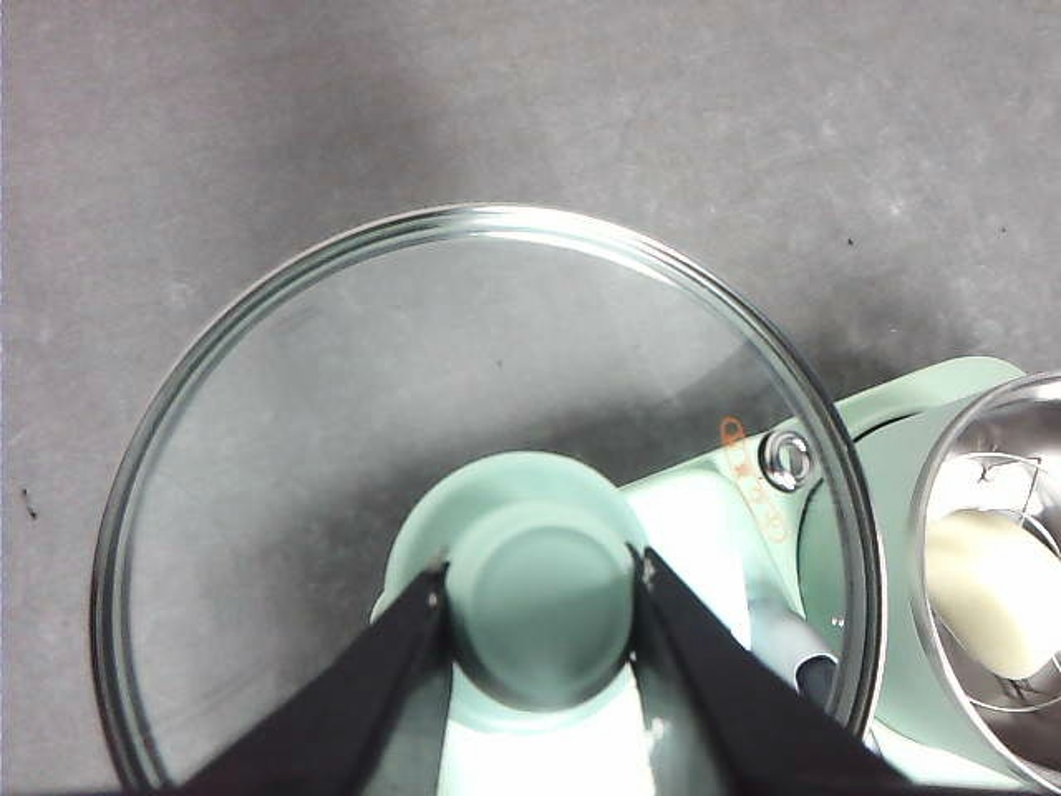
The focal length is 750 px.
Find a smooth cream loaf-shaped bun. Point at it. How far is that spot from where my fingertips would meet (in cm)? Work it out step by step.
Where the fingertips would meet: pixel (548, 579), depth ≈ 12.3 cm
Smooth cream loaf-shaped bun: pixel (992, 576), depth ≈ 28.5 cm
Ahead = object depth - fingertip depth = 28.5 - 12.3 = 16.2 cm
Right of the fingertips ≈ 16.8 cm
Down from the fingertips ≈ 3.7 cm
Total distance = √(ahead² + right² + down²) = √(16.2² + 16.8² + 3.7²) = 23.6 cm
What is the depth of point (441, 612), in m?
0.106
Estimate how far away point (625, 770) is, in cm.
18.9
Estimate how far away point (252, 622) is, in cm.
36.0
